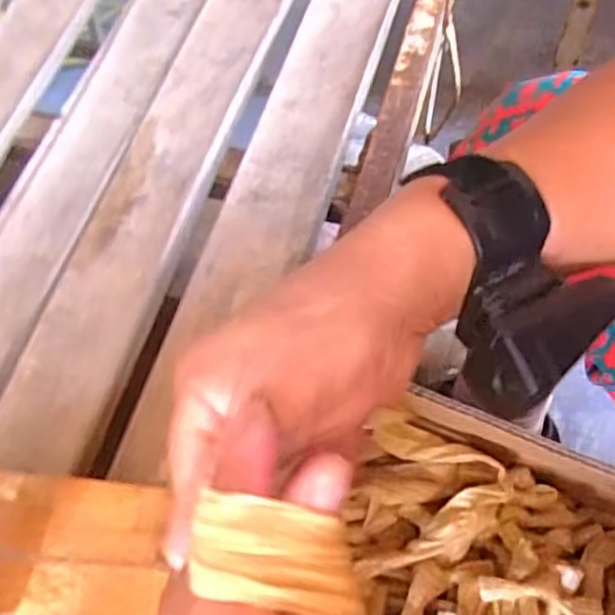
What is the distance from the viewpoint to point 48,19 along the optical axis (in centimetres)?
49.3

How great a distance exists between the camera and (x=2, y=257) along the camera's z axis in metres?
0.412

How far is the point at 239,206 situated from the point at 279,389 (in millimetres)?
215

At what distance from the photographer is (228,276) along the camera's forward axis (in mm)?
387

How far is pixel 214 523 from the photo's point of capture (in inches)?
7.04

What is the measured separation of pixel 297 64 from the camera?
1.452 feet

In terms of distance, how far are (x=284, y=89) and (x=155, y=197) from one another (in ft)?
0.360

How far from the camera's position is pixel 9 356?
0.382 m

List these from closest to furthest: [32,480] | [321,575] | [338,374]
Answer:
[321,575] → [338,374] → [32,480]

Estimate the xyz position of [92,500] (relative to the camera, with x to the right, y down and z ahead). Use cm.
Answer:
(-9.7, 8.7, 32.1)

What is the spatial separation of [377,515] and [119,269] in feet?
0.869

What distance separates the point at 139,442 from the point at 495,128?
251 mm

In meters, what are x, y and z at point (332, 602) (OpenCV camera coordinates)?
(0.007, 0.074, 0.177)

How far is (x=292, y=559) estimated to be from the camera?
17.5 cm

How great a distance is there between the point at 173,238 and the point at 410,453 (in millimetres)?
244

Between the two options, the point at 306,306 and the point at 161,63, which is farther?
the point at 161,63

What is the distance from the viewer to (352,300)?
225 millimetres

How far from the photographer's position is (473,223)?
0.244m

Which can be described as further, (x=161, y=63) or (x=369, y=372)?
(x=161, y=63)

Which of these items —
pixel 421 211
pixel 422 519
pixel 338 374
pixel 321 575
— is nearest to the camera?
pixel 321 575

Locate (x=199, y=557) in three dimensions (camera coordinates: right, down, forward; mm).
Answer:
(-26, 62, 175)

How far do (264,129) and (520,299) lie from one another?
22.6cm

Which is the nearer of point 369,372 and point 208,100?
point 369,372
